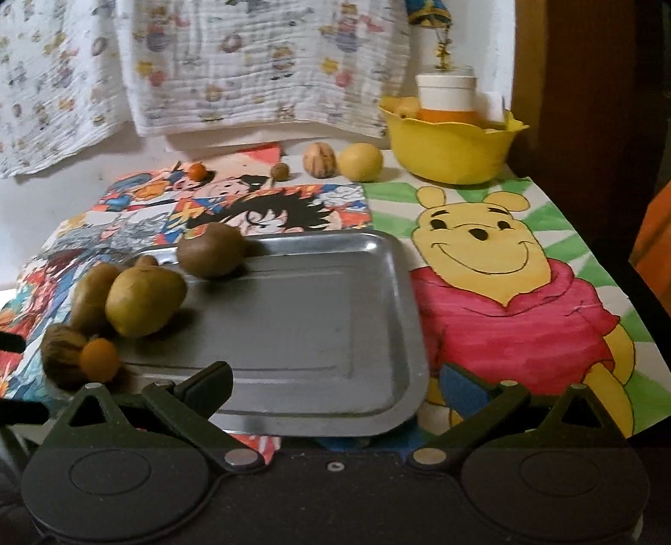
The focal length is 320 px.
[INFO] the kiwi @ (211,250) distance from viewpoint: 0.26 meters.
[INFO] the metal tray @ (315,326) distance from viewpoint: 0.23 meters.
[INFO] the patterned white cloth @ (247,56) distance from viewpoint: 0.41 meters.
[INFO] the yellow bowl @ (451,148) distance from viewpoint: 0.35 meters.
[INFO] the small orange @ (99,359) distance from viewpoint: 0.18 meters.
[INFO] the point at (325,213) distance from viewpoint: 0.37 meters.
